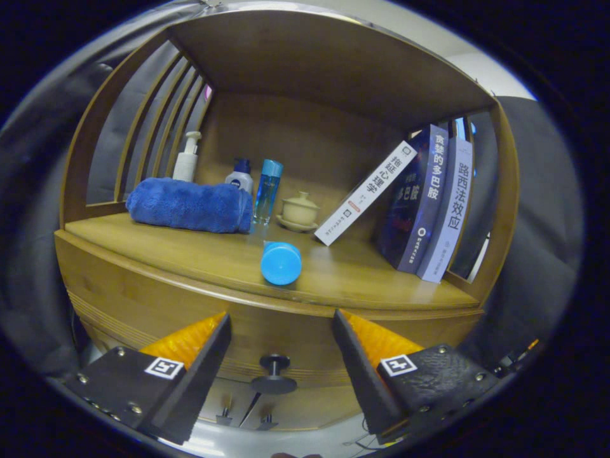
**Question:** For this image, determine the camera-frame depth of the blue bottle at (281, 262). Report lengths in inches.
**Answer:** 5.8

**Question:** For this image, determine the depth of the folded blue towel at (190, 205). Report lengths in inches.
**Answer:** 9.0

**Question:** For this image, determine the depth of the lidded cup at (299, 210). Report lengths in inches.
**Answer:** 15.4

